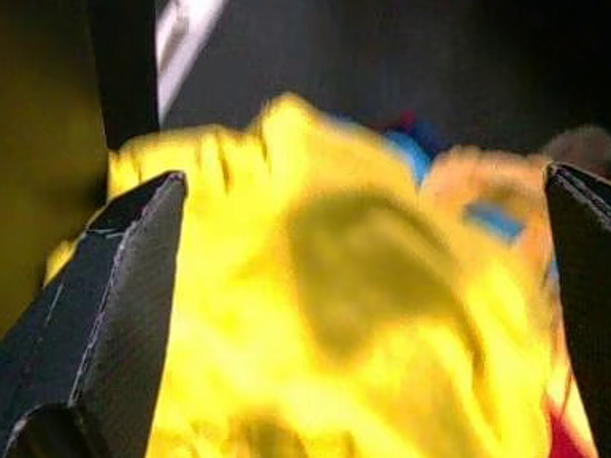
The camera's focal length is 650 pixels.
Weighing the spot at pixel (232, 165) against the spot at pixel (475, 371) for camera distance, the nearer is the spot at pixel (475, 371).
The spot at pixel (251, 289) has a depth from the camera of 30.4 cm.
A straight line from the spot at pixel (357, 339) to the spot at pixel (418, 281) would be 3.7 cm long.
